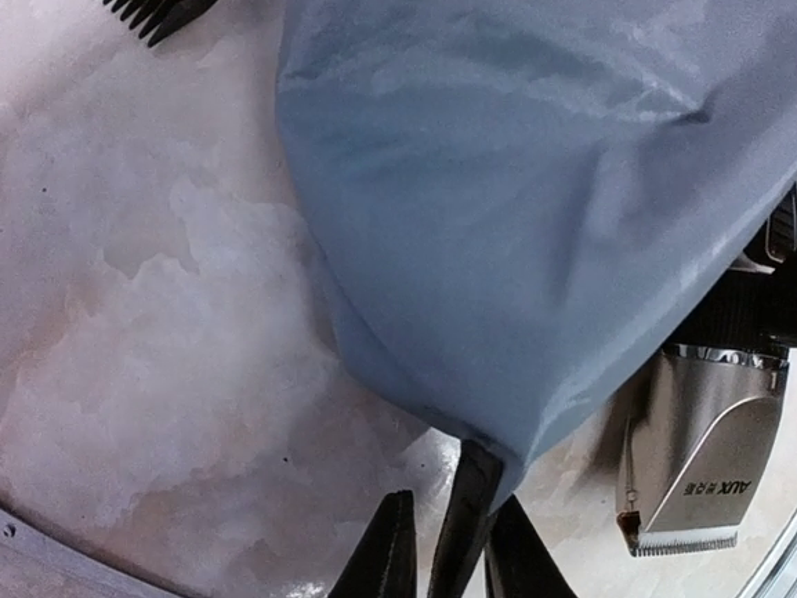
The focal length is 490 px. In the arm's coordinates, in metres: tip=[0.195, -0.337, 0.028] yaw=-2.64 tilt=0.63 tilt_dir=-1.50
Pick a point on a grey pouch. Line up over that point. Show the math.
Grey pouch: at (542, 134)
Where the gripper would land: (449, 511)
Gap right in the picture ≈ 0.025 m
Gap up in the picture ≈ 0.082 m
Picture right, in the arm's axes = (cos(yaw), sin(yaw)) = (cos(-2.64), sin(-2.64)) = (-0.877, -0.481)
Picture up, in the arm's axes = (-sin(yaw), cos(yaw)) = (0.481, -0.877)
Move = gap right × picture right + gap up × picture up = 0.025 × (-0.877, -0.481) + 0.082 × (0.481, -0.877) = (0.018, -0.084) m
Goal = tip + move = (0.195, -0.337) + (0.018, -0.084) = (0.213, -0.421) m
Distance to move = √(0.018² + (-0.084)²) = 0.086 m
Lined up to begin with (within 0.02 m)? 0.086 ≥ 0.02, so no
